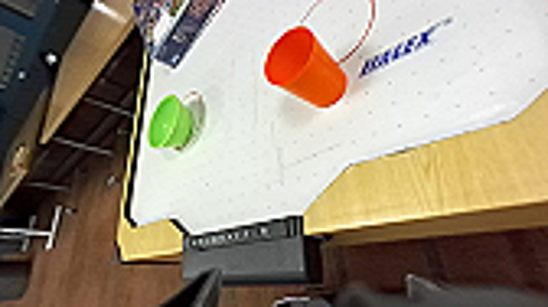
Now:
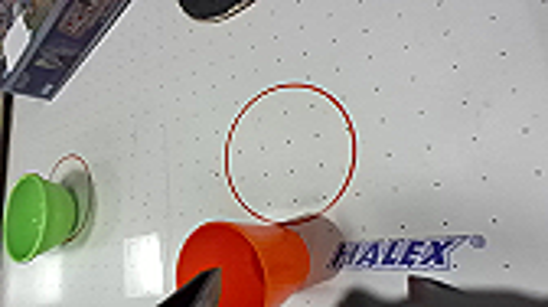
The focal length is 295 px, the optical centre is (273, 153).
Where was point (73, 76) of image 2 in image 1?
[192, 49]
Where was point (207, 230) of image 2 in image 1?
[282, 45]
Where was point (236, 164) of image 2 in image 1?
hidden
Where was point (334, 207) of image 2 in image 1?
[362, 45]
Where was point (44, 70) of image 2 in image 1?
[176, 43]
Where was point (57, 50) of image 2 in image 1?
[185, 28]
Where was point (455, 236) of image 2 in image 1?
[434, 24]
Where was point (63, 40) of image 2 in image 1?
[190, 20]
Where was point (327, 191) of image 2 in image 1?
[357, 38]
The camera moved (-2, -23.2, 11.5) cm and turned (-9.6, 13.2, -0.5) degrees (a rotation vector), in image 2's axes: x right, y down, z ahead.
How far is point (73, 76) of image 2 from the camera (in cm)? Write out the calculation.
Match in image 1: (192, 49)
Lens distortion: small
Without the rotation = (192, 49) rotated by (9.6, -13.2, 0.5) degrees = (103, -27)
Disparity in y = -27 − 76 = -103 px
Pixels from centre = -27 − 153 = -180 px
Depth = (focal length × move down − pixels from centre × move ahead) / disparity = (295 × (-23.2) − (-180) × 11.5) / (-103) = (-6844 − (-2070)) / (-103) = -4774 / (-103) = 46.3 cm
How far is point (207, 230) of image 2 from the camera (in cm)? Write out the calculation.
Match in image 1: (282, 45)
Lens distortion: small
Without the rotation = (282, 45) rotated by (9.6, -13.2, 0.5) degrees = (212, -19)
Disparity in y = -19 − 230 = -249 px
Pixels from centre = -19 − 153 = -172 px
Depth = (focal length × move down − pixels from centre × move ahead) / disparity = (295 × (-23.2) − (-172) × 11.5) / (-249) = (-6844 − (-1978)) / (-249) = -4866 / (-249) = 19.5 cm
